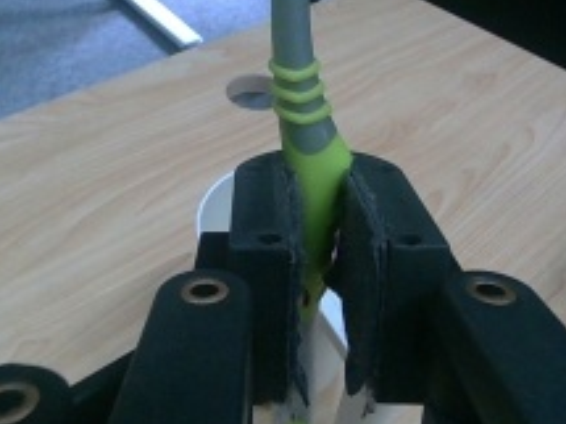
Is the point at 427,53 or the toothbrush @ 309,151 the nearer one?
the toothbrush @ 309,151
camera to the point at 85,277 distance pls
0.324 m
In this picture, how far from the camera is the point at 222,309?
0.070 m
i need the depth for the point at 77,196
0.367 m
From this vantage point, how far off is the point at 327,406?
0.284 m
